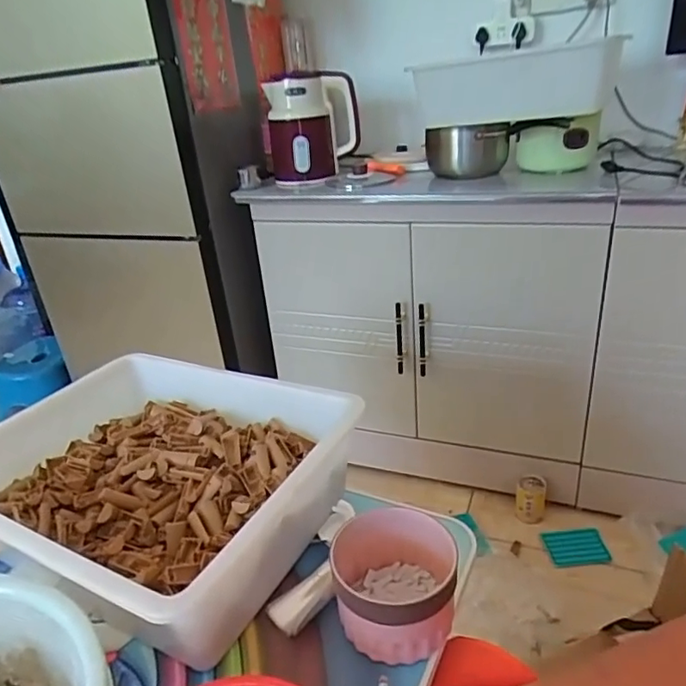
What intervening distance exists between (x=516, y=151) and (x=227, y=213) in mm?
604

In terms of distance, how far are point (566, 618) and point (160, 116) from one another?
4.043 feet

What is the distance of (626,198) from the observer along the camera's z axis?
0.88 metres

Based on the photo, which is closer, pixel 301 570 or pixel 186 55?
pixel 301 570

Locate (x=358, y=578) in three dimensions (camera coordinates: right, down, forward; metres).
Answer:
(0.016, 0.239, 0.553)

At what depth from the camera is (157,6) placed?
102.0cm

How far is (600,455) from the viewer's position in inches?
45.96

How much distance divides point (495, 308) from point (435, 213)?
231mm

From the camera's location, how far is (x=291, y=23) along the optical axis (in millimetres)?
1311

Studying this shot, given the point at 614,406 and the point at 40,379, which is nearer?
the point at 614,406

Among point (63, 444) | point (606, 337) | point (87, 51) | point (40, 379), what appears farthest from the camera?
point (40, 379)

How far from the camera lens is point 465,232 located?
1056 millimetres

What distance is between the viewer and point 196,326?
4.319ft

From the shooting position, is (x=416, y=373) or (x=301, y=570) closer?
(x=301, y=570)

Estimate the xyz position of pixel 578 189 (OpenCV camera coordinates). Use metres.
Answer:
(0.395, -0.257, 0.916)

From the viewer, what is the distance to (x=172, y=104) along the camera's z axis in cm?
107.6

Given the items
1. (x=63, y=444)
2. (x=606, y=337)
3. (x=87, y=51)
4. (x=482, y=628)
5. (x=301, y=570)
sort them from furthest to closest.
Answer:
(x=87, y=51) → (x=606, y=337) → (x=482, y=628) → (x=63, y=444) → (x=301, y=570)

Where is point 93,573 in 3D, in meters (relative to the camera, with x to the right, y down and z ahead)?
(-0.198, 0.183, 0.435)

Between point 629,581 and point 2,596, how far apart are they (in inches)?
43.00

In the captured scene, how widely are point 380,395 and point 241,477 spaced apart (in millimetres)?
723

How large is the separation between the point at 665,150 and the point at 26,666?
4.463ft

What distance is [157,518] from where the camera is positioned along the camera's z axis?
1.923 feet

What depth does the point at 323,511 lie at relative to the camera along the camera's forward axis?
61.3cm
